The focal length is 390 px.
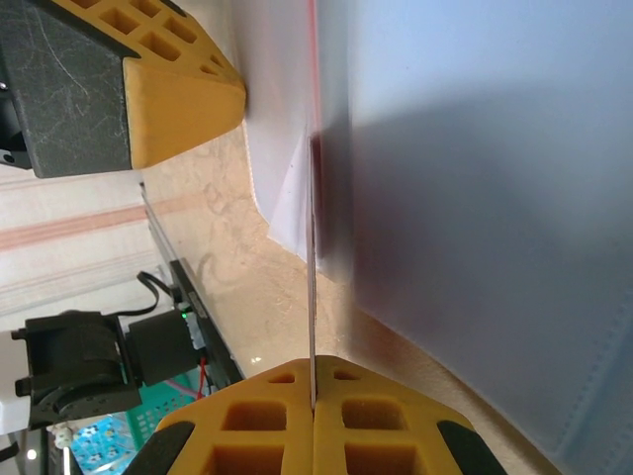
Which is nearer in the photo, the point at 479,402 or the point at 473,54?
the point at 473,54

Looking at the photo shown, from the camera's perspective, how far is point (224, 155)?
202 mm

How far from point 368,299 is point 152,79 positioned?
0.280ft

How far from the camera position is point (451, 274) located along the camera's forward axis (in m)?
0.080

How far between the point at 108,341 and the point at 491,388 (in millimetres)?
340

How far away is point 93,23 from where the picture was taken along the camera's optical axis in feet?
0.327

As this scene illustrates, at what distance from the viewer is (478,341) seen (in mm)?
81

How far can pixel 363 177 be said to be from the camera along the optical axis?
0.094m

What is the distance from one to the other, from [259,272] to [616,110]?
16.8 cm

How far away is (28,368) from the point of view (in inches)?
11.53

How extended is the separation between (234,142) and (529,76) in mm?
146

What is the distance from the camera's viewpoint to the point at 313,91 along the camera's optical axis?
0.105 metres

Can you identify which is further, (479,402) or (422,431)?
(479,402)

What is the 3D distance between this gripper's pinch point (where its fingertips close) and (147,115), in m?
0.085

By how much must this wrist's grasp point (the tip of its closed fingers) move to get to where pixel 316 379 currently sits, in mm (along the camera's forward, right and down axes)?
(-17, 0, -5)

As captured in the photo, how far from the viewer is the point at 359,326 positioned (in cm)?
12.4

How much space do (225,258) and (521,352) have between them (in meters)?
0.208

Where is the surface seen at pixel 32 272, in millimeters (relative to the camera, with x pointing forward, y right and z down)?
(586, -428, 57)

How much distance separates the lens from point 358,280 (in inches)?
4.58

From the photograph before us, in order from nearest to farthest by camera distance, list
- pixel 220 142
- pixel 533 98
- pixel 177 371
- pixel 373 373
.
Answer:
pixel 533 98 < pixel 373 373 < pixel 220 142 < pixel 177 371

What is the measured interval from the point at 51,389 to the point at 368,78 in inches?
12.85

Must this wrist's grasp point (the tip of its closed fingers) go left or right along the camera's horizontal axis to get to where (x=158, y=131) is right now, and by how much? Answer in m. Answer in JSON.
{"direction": "left", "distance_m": 0.047}

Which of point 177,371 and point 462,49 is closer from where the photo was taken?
point 462,49

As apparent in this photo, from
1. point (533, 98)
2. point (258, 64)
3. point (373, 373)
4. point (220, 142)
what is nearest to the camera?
point (533, 98)

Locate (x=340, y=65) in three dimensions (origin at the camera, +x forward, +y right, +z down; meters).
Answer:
(0.094, 0.006, -0.041)

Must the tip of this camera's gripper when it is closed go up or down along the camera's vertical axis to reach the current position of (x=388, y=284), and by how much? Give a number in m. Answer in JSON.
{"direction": "up", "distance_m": 0.021}

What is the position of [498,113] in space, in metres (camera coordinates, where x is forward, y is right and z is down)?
(0.063, 0.030, -0.020)
